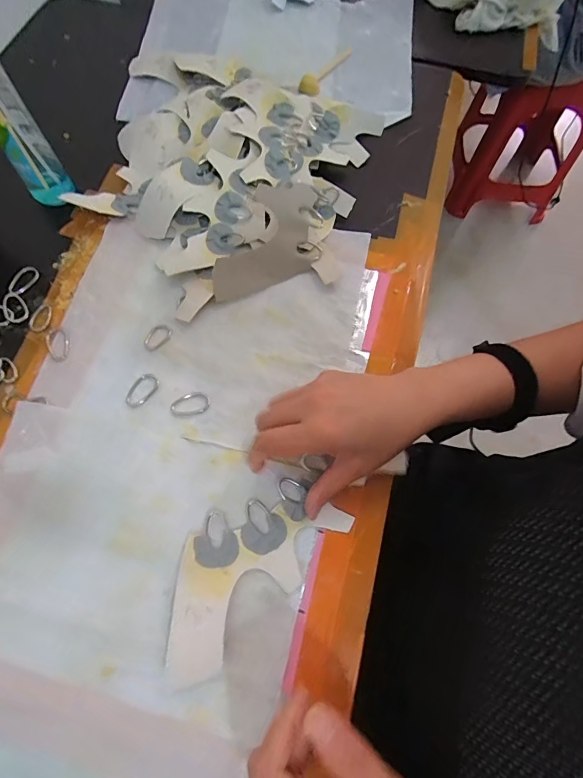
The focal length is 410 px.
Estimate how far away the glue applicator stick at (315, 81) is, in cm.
52.3
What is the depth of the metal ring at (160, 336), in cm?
38.4
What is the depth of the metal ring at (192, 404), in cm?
36.5
